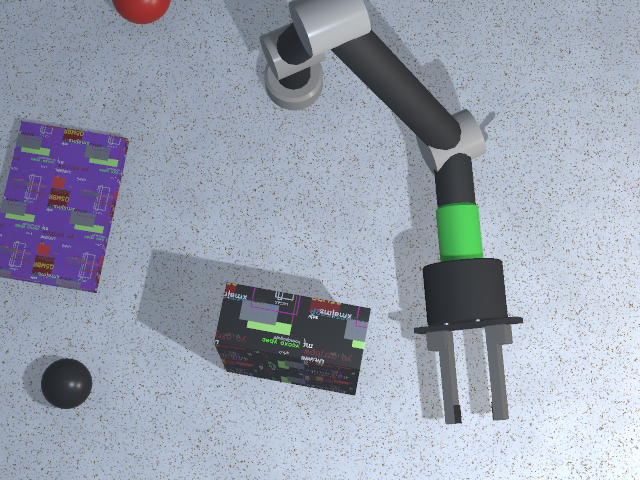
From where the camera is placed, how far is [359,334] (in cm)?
131.9

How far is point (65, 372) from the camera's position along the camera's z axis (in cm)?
144.4

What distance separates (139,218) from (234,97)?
187 millimetres

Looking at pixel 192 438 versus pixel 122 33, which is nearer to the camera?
pixel 192 438

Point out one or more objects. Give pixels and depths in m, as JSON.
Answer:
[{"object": "ball", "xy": [66, 383], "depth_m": 1.440}]

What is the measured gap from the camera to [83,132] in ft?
5.10

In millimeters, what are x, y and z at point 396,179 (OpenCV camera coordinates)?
(91, -72, 1558)

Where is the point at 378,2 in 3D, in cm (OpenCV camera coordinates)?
(7.2, -29.3, 161.5)

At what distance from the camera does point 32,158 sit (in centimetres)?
154.7

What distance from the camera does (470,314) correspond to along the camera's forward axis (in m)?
1.34

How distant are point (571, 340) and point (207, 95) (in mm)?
521

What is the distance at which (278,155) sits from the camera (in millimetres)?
1565

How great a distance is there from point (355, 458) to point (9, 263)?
45.7cm

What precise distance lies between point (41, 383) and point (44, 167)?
26.1cm

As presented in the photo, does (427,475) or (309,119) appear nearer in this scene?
(427,475)

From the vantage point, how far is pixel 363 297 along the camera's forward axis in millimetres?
1522

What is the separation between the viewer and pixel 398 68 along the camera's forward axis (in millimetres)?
1261
